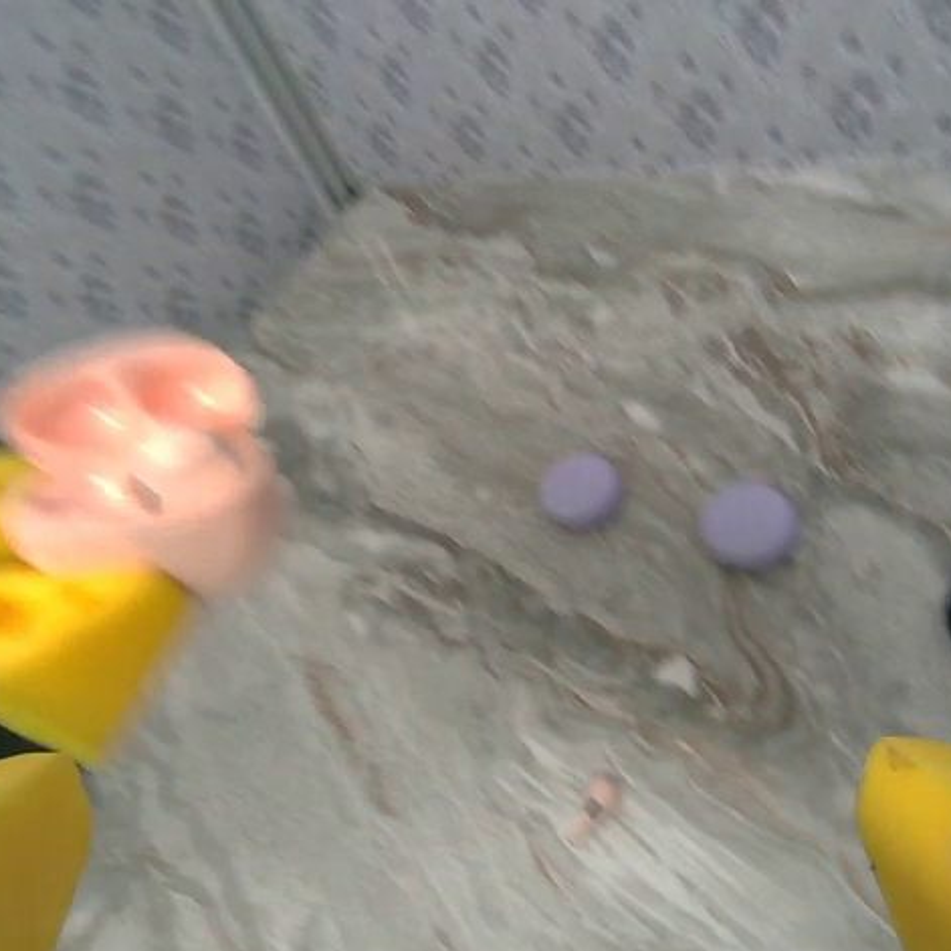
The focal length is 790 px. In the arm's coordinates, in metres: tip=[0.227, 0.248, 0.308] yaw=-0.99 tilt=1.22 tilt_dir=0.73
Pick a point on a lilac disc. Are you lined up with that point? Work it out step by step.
Lilac disc: pixel (750, 525)
Spot straight below the gripper: below the image
Error right in the image ≈ 0.049 m
Error up in the image ≈ 0.224 m
Image right, in the arm's axes = (cos(yaw), sin(yaw)) = (cos(-0.99), sin(-0.99)) = (0.549, -0.836)
Image up, in the arm's axes = (-sin(yaw), cos(yaw)) = (0.836, 0.549)
Move = error right × image right + error up × image up = 0.049 × (0.549, -0.836) + 0.224 × (0.836, 0.549) = (0.214, 0.082) m
Goal = tip + move = (0.227, 0.248) + (0.214, 0.082) = (0.441, 0.330) m
Distance to move = √(0.214² + 0.082²) = 0.229 m
Lined up (within 0.02 m)? 0.229 ≥ 0.02, so no
